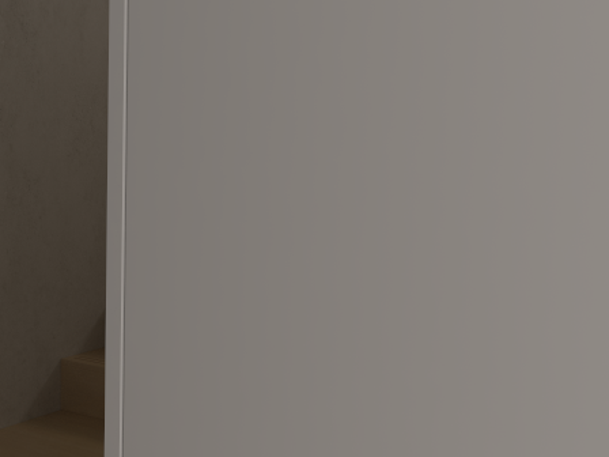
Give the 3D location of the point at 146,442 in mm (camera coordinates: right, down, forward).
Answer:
(-129, 175, 1027)

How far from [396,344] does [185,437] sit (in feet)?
0.72

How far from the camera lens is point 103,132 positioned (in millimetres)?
4385

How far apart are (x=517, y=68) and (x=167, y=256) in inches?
13.6

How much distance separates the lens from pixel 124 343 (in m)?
1.04

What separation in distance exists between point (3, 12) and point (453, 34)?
3357mm

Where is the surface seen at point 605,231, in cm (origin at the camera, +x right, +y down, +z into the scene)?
(20, 0, 77)

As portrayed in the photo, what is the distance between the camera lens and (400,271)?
87 centimetres

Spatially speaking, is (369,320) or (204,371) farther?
(204,371)

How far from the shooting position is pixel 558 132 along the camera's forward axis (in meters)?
0.79

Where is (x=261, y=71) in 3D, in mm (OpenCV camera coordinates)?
(-33, -120, 920)

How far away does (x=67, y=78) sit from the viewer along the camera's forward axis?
4210 millimetres

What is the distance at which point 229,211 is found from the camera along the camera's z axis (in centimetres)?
95

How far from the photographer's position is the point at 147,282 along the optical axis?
1009 millimetres

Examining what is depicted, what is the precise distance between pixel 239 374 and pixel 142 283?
12cm

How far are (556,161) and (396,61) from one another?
0.14 m

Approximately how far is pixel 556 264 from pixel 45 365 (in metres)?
3.67

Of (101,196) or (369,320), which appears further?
(101,196)

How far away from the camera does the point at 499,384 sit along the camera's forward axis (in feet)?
2.73

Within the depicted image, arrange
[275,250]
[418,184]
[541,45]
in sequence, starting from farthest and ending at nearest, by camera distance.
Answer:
[275,250] → [418,184] → [541,45]

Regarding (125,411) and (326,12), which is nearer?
(326,12)

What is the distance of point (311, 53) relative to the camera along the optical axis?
89cm

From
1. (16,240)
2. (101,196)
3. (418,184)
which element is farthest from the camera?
(101,196)
